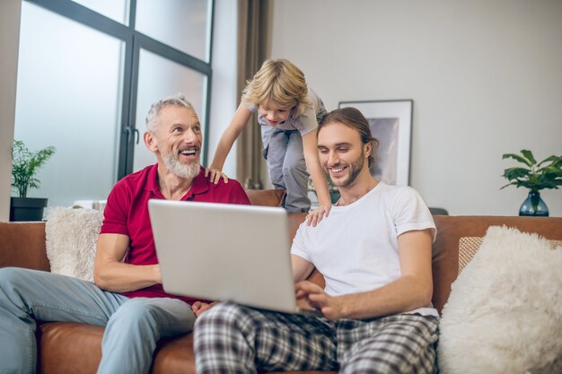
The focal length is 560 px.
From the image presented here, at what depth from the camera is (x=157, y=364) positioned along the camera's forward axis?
1.54 meters

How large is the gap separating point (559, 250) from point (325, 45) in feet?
13.0

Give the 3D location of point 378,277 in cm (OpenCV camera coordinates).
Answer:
(28, 26, 158)

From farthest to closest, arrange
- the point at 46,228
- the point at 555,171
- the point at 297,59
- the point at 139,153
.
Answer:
the point at 297,59
the point at 139,153
the point at 555,171
the point at 46,228

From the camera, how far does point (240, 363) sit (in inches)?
50.4

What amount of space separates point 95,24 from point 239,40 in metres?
1.57

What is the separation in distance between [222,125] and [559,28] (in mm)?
2938

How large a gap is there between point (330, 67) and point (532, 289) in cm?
398

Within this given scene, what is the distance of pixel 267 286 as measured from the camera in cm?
120

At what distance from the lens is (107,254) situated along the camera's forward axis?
189 cm

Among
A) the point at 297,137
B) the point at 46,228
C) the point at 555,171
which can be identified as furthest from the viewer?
the point at 555,171

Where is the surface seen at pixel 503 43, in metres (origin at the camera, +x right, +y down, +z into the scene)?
(1.84, -1.19, 4.61)

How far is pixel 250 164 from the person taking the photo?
506cm

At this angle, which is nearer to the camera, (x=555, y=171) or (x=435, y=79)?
(x=555, y=171)

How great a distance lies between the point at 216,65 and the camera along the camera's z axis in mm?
5148

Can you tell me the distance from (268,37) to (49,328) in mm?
4132

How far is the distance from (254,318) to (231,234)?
0.91ft

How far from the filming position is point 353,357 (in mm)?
1280

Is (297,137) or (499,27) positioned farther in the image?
(499,27)

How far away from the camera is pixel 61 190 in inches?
140

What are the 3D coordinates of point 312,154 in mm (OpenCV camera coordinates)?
(142, -144, 2475)

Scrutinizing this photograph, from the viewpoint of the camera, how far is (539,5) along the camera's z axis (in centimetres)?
450

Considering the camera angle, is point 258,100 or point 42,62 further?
point 42,62
